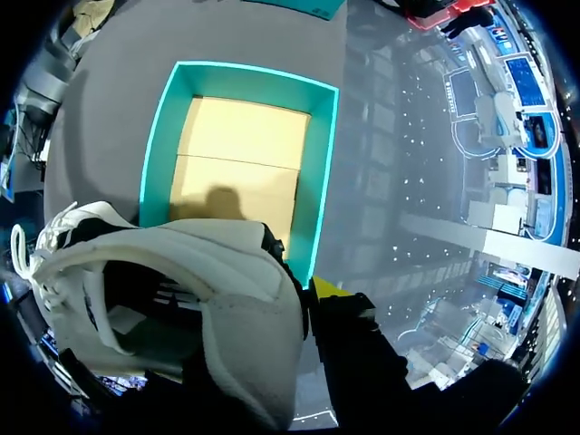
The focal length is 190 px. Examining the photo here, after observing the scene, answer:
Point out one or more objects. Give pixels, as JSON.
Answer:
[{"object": "lifted shoe", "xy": [200, 272]}]

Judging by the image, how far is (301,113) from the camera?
1.373 feet

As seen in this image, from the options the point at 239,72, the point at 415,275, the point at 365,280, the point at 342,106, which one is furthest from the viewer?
the point at 415,275

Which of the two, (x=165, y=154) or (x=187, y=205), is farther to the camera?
(x=187, y=205)

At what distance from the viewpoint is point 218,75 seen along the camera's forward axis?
0.877ft

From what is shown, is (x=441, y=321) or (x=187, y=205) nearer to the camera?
(x=187, y=205)

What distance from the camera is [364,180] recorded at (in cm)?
48.8

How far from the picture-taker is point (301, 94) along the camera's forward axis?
33.4 cm

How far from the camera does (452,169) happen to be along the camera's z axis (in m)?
0.614

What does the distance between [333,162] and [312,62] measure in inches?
11.57

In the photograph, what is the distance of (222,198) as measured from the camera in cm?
39.4

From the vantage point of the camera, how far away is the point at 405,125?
511mm

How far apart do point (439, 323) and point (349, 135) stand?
47.58 inches

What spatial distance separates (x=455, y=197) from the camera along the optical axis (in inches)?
25.04

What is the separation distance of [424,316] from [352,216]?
75.3 centimetres

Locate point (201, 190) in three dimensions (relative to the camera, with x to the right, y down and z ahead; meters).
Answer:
(-0.199, -0.039, 0.380)

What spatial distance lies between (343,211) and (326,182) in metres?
0.193

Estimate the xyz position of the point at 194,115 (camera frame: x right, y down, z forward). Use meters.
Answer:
(-0.223, -0.209, 0.353)
